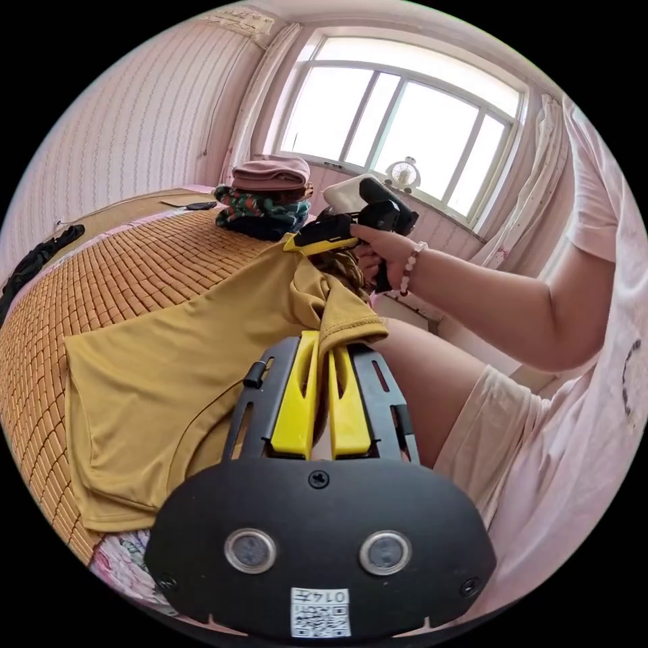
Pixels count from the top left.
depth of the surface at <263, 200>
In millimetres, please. Approximately 584 mm.
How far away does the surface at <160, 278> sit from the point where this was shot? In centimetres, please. Approximately 30.9 cm.
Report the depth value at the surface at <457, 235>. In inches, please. Approximately 50.8 in.
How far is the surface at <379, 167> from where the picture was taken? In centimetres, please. Approximately 128.5 cm.
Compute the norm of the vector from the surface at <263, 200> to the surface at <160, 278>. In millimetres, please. Approximately 478 mm.
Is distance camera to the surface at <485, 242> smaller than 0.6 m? No.
